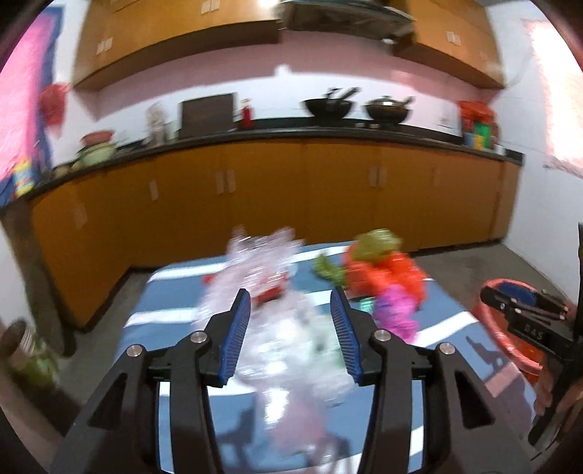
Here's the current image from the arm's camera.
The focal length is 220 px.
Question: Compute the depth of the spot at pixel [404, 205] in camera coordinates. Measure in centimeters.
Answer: ~115.1 centimeters

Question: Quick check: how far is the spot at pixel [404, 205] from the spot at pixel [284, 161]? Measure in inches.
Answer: ~27.9 inches

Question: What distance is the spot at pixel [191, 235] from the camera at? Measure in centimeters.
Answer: ~113.4 centimeters

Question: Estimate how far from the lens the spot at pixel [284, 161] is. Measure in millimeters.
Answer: ~1015 millimeters

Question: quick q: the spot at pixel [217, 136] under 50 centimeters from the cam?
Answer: no

